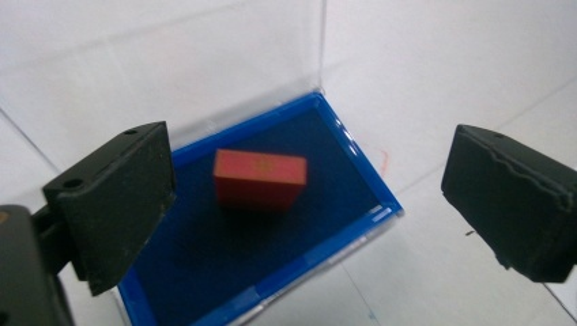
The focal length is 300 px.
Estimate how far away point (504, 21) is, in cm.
25.9
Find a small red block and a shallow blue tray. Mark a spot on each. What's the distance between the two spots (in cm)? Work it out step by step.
Small red block: pixel (260, 181), depth ≈ 10.6 cm
Shallow blue tray: pixel (354, 159), depth ≈ 16.2 cm
Difference across the image ≈ 4.7 cm
Depth difference = 16.2 − 10.6 = 5.6 cm
Straight-line distance = √(difference across the image² + depth difference²) = √(4.7² + 5.6²) = 7.3 cm
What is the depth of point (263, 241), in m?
0.138
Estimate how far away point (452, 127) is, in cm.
20.3
